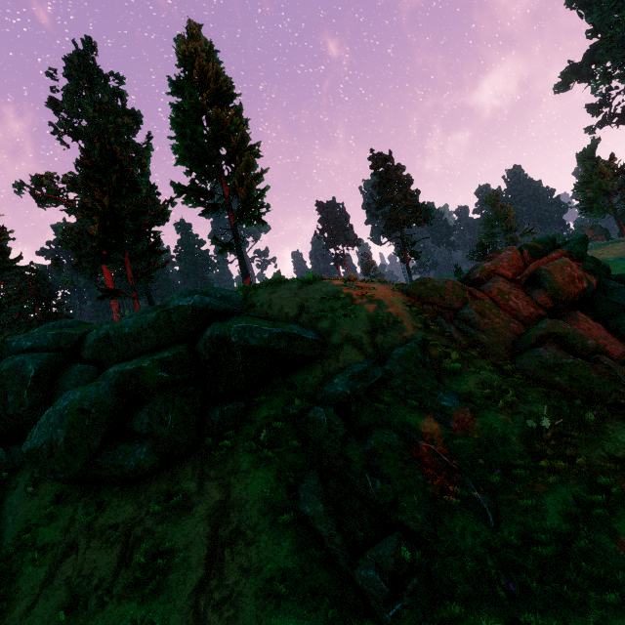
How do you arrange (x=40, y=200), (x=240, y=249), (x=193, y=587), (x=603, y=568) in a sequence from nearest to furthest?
(x=603, y=568) → (x=193, y=587) → (x=240, y=249) → (x=40, y=200)

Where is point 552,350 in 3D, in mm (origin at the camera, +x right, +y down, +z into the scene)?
(6851, 1074, 8930)

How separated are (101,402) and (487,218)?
6316 cm

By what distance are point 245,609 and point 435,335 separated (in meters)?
8.29

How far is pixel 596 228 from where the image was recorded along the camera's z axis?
62.1 meters

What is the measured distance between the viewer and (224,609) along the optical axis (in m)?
5.46

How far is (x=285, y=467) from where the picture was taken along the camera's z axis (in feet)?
22.4

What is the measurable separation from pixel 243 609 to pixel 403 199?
43.9 m

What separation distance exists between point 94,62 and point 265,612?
178ft

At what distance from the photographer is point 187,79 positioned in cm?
1875

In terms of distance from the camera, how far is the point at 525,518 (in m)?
5.80

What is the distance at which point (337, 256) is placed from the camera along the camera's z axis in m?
76.6

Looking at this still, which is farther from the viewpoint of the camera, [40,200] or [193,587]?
[40,200]

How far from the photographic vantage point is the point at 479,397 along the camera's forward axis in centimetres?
810

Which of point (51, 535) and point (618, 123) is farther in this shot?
point (618, 123)

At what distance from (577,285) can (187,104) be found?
1970cm

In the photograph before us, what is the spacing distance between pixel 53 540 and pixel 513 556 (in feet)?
32.9

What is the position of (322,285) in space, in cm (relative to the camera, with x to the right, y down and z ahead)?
(41, -107, 1240)

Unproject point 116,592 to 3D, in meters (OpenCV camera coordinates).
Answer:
(-3.89, 5.55, 6.20)

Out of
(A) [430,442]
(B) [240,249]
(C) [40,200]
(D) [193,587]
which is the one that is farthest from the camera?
(C) [40,200]

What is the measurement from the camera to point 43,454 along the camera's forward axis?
7.55 metres

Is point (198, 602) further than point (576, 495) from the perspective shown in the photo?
No

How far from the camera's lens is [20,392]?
972 centimetres
